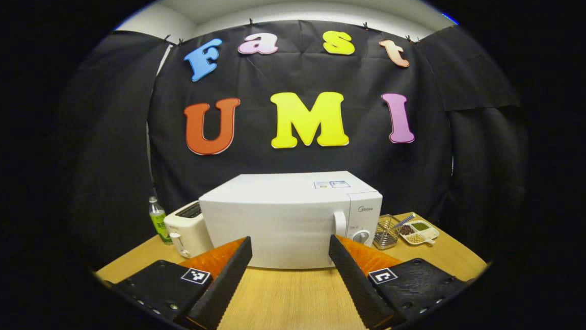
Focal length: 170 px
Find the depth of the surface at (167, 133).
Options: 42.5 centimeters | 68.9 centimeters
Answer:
68.9 centimeters
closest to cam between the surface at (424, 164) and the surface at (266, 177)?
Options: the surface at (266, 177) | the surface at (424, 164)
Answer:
the surface at (266, 177)
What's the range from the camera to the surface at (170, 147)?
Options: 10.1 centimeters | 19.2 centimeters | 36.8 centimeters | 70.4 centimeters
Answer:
70.4 centimeters
